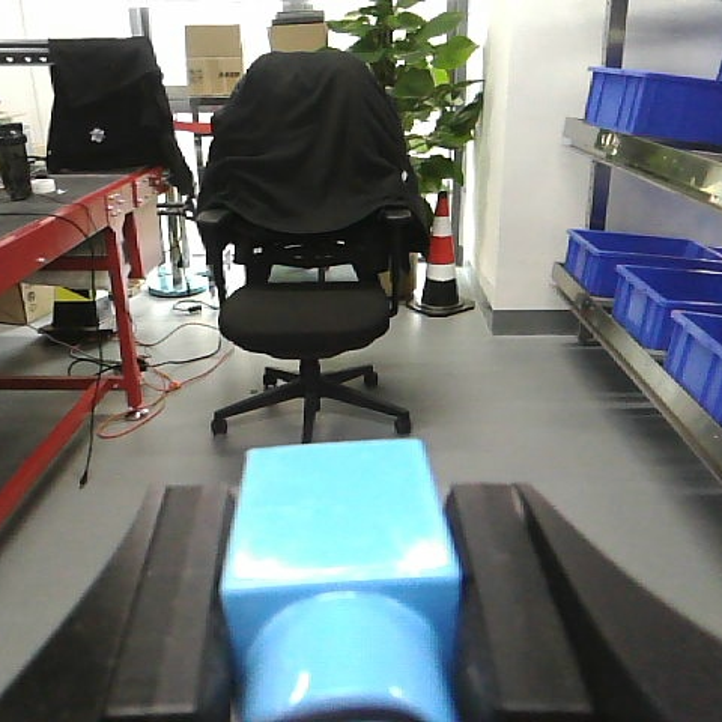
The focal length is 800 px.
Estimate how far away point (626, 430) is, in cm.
227.2
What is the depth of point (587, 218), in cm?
274.2
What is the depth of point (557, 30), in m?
2.59
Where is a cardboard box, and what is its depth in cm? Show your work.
Location: (309, 36)
Edge pixels: (269, 36), (327, 36)
Span in the image = 327 - 269 = 58 px
Real span ≈ 21.9 cm
Distance from the camera = focal length · real span / span in the image = 800 · 21.9 / 58 = 302.1 cm
